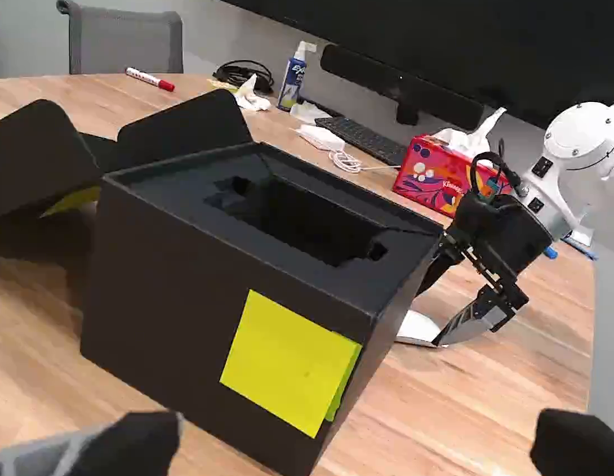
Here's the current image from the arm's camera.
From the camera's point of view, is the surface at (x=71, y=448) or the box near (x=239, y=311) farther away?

It would be the box near (x=239, y=311).

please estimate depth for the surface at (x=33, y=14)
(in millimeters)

Its depth is about 2069 millimeters.

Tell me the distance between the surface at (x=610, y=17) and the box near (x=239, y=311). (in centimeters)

My estimate is 124.8 centimeters.

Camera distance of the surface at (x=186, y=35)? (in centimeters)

180.9 centimeters or so.

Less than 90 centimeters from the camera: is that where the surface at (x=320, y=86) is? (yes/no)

No

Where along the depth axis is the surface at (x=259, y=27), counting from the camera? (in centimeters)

Approximately 169.1 centimeters.

